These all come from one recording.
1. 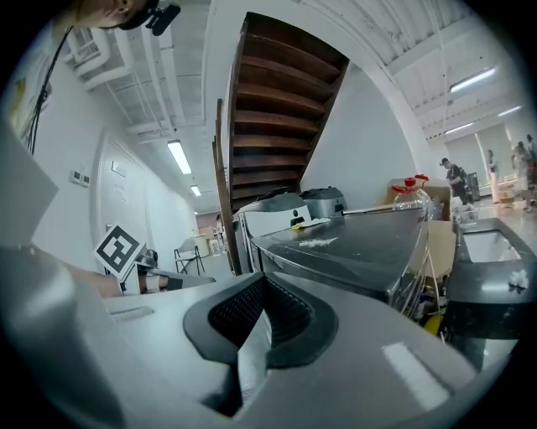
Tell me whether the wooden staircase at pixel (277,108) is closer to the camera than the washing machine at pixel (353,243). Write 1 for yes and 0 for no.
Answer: 0
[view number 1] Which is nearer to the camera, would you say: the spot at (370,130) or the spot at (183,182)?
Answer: the spot at (370,130)
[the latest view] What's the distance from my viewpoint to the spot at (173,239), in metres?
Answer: 2.35 m
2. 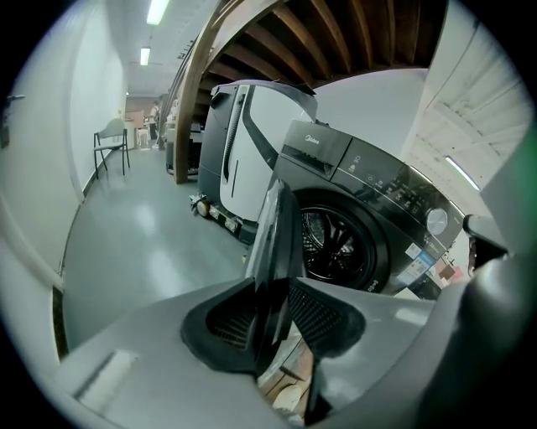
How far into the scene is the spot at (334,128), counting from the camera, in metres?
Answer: 1.21 m
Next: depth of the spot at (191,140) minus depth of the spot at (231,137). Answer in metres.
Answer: 0.66 m
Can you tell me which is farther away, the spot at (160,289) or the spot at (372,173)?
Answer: the spot at (160,289)
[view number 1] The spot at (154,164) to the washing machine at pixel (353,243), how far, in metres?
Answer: 2.98 m
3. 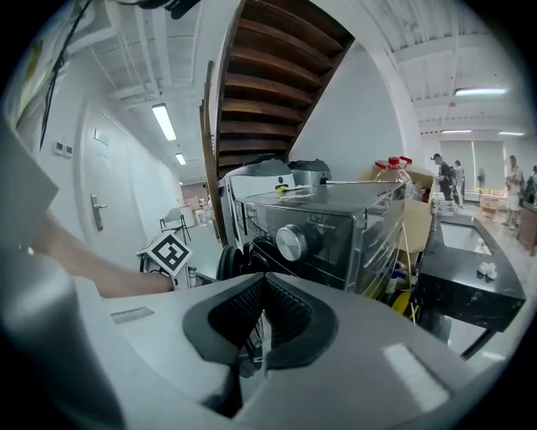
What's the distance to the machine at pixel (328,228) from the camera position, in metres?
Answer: 0.16 m
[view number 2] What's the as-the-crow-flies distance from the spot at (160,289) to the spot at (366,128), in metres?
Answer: 2.22 m
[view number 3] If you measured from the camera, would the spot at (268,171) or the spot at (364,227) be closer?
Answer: the spot at (364,227)
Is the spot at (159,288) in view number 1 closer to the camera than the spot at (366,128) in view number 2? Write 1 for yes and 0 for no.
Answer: 1
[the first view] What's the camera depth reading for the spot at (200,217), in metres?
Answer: 3.77 m
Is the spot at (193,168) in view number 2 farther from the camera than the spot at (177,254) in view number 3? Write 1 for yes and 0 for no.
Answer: 1
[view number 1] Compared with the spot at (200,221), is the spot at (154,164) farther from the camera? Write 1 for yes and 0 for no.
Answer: 0
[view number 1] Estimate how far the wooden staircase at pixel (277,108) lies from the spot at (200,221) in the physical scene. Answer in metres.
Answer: 3.74 m
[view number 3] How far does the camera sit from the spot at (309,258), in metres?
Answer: 0.19 m
